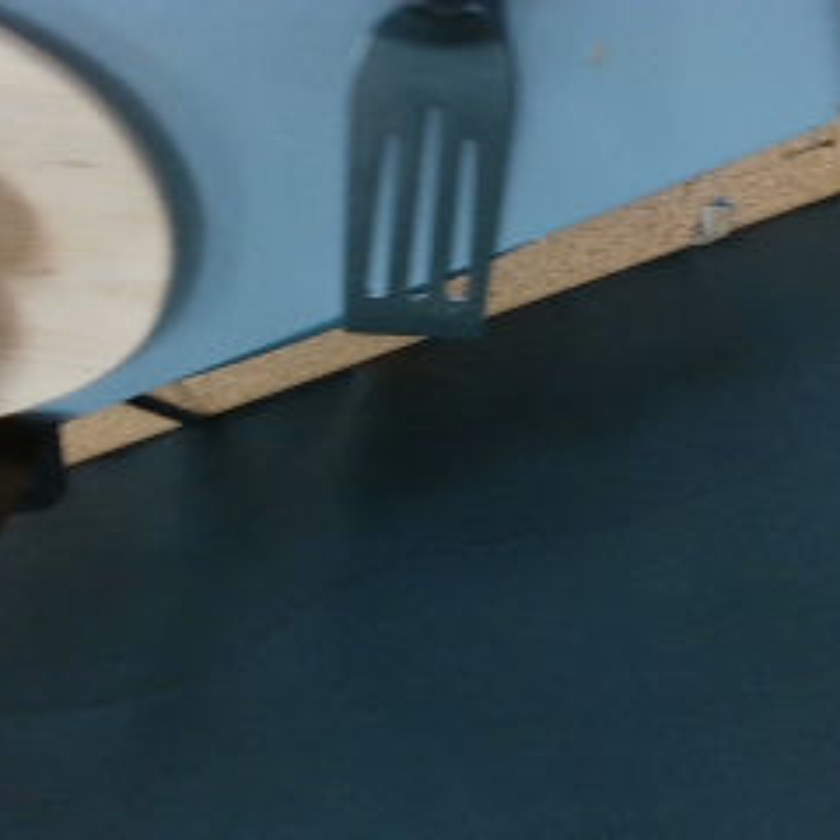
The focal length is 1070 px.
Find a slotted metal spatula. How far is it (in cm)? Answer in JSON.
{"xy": [432, 92], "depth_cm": 27.1}
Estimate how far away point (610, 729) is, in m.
0.345
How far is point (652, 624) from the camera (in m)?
0.375
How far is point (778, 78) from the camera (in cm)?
27.8
